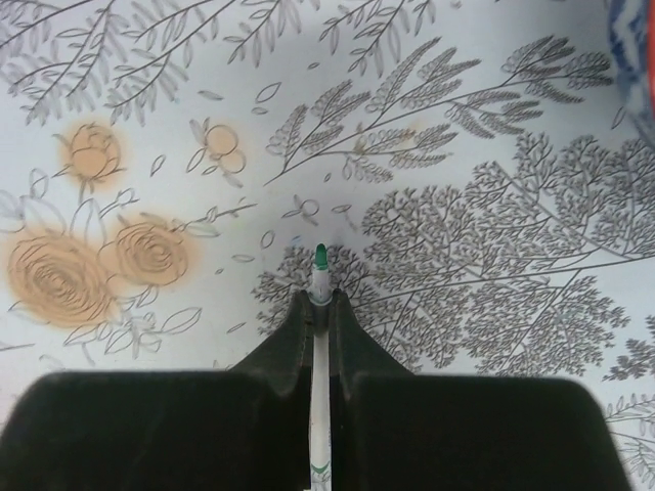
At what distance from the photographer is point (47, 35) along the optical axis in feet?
0.393

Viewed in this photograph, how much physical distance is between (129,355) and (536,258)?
0.552 ft

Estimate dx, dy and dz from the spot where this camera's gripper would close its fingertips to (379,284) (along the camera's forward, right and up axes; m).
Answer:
(0.003, 0.021, 0.006)

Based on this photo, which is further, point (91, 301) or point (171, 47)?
point (91, 301)

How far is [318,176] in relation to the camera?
0.445 ft

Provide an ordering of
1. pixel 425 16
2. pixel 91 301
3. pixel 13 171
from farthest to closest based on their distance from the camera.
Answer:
1. pixel 91 301
2. pixel 13 171
3. pixel 425 16

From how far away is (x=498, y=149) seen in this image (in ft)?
0.426

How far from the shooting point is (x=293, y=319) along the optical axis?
11.3cm

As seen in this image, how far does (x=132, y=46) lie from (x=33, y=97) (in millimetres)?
38

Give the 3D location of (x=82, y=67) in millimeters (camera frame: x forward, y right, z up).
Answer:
(123, -76, 57)

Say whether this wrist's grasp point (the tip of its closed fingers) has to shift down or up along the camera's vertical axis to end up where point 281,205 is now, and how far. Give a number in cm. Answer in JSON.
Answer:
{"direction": "up", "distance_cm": 3.5}

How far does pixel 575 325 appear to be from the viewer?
15.8 centimetres

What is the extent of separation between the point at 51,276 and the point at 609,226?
208 millimetres

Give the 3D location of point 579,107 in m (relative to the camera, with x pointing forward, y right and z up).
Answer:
(0.124, 0.078, 0.044)

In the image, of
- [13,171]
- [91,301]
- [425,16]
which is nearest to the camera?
[425,16]

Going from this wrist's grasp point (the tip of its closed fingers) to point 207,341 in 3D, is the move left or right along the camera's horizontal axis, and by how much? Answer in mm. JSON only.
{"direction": "left", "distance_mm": 49}

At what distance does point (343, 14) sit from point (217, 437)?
119 millimetres

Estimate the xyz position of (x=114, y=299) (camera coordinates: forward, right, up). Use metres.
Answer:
(0.159, -0.085, -0.020)

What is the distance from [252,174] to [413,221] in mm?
58

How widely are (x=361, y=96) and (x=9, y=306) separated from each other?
0.529ft

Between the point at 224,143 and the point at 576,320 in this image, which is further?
the point at 576,320

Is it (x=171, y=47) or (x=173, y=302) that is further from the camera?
(x=173, y=302)

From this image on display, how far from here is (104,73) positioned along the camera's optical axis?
4.87 inches

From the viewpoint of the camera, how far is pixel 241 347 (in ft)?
0.547

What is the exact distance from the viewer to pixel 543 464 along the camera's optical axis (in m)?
0.030

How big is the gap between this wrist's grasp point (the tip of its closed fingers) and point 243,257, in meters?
0.034

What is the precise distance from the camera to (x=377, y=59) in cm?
12.0
